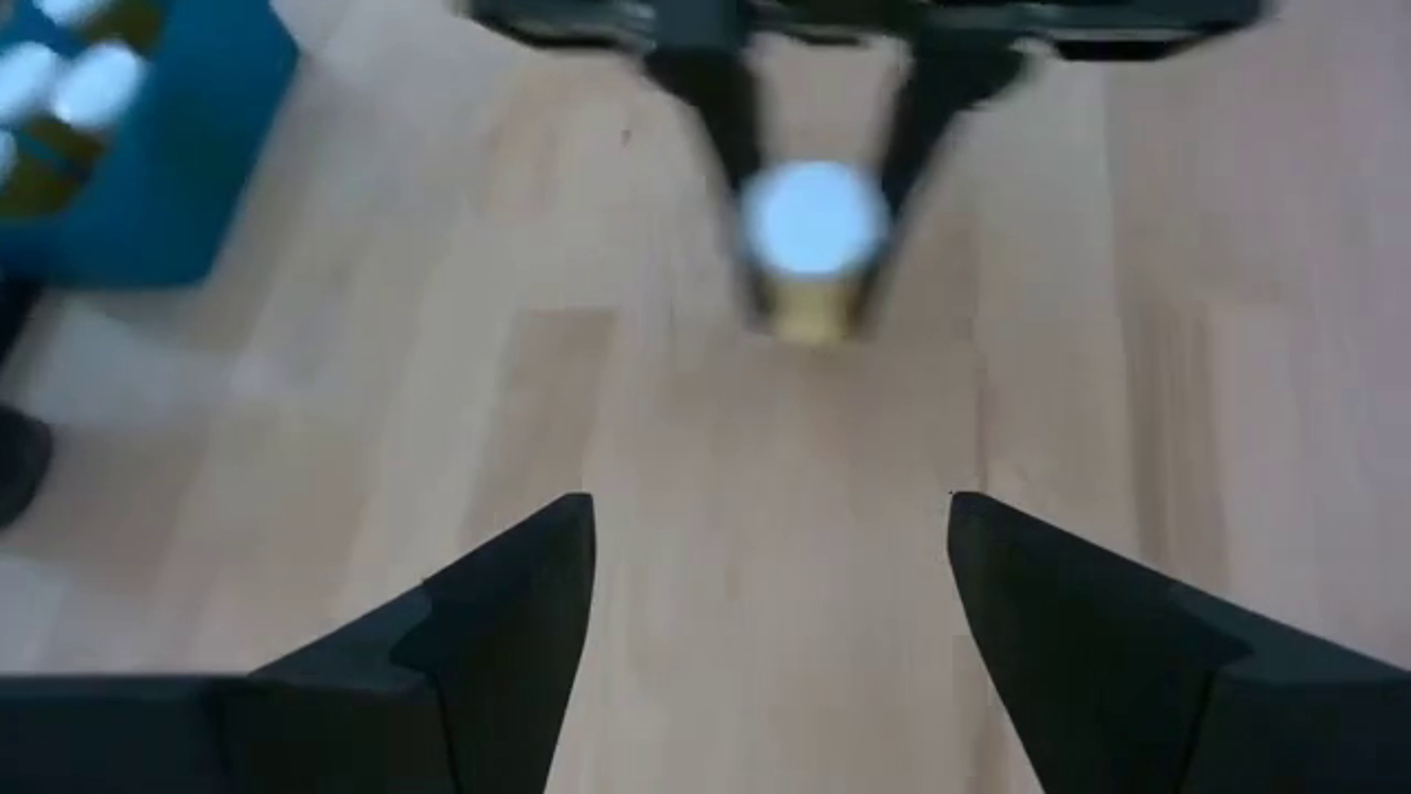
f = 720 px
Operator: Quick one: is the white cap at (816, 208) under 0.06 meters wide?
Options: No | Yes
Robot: Yes
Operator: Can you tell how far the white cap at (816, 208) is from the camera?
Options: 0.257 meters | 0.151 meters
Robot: 0.151 meters
